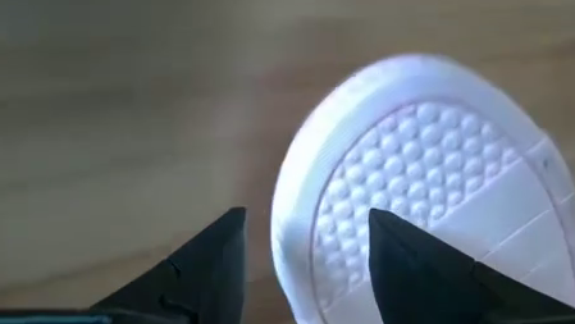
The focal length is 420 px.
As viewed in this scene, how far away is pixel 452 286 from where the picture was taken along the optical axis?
0.218 feet

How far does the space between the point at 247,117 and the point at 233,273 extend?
7.8 centimetres

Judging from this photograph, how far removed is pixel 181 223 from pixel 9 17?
0.089 meters

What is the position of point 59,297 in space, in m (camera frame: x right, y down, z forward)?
(-0.087, 0.052, 0.156)

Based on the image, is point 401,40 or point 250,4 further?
point 401,40

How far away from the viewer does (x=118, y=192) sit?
0.145 metres

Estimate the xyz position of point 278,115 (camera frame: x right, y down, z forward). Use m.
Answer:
(-0.003, -0.017, 0.156)

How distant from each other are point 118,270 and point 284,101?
9.2cm

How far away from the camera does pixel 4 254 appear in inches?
5.46

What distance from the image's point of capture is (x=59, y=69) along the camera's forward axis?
0.118m

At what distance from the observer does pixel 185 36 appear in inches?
5.03

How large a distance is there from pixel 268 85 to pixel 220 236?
76 mm

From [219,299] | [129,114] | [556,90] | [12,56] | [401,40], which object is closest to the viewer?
[219,299]

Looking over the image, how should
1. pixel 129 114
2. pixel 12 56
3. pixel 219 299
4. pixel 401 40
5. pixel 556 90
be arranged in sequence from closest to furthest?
pixel 219 299
pixel 12 56
pixel 129 114
pixel 401 40
pixel 556 90

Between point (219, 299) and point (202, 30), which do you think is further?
point (202, 30)

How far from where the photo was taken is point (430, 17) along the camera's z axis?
16.1 cm

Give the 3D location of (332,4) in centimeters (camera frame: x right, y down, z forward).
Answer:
(1.5, -5.4, 14.2)

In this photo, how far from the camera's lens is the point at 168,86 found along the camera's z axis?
134 millimetres

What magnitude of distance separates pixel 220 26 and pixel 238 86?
0.071ft

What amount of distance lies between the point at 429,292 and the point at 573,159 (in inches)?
9.12

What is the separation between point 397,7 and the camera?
6.02 inches

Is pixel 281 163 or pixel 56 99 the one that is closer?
pixel 56 99

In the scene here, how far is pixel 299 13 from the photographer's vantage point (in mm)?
139
